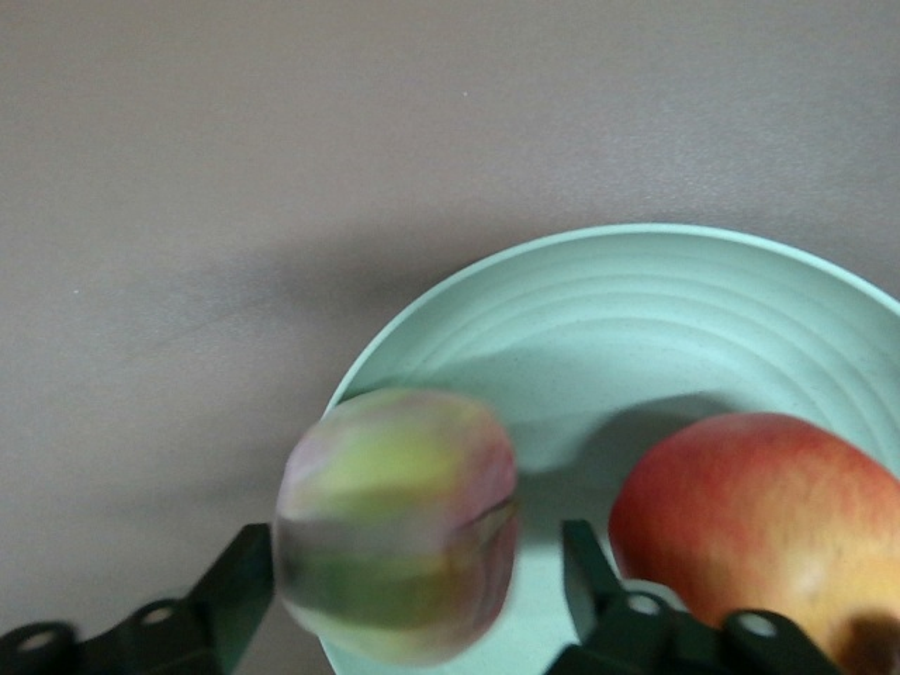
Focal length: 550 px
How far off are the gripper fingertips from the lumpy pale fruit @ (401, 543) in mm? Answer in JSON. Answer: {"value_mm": 34}
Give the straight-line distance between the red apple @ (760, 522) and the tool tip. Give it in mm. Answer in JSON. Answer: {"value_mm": 92}
